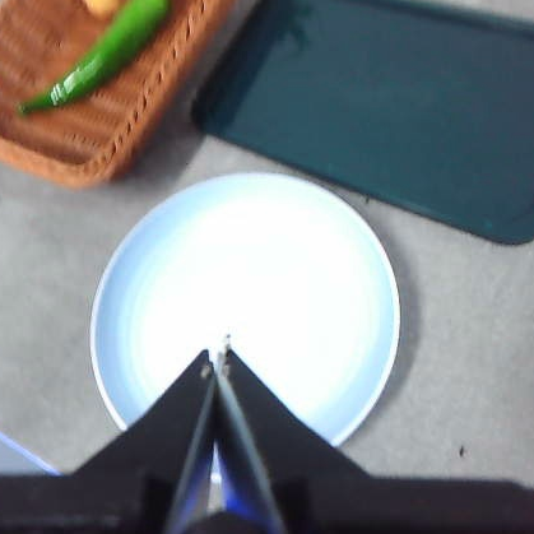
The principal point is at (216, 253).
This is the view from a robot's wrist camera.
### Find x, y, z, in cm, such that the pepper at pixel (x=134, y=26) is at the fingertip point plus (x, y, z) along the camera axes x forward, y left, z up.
33.5, 6.7, 21.1

